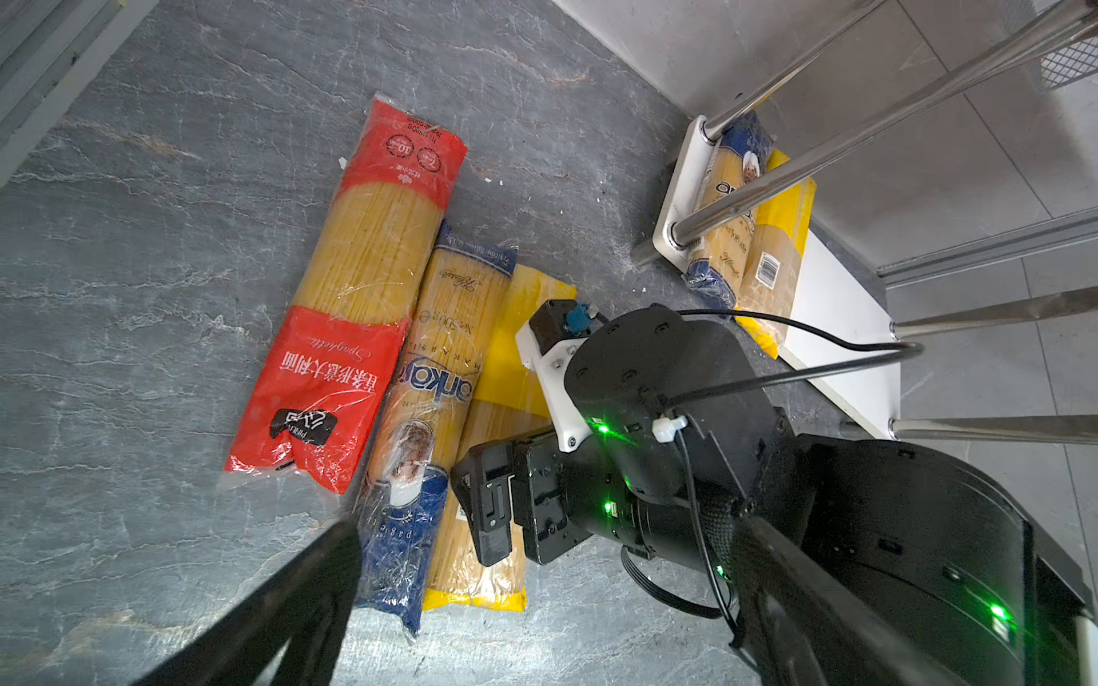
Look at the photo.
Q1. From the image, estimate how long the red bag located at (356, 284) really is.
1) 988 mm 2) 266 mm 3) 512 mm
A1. 2

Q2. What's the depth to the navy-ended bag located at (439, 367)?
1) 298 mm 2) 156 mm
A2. 1

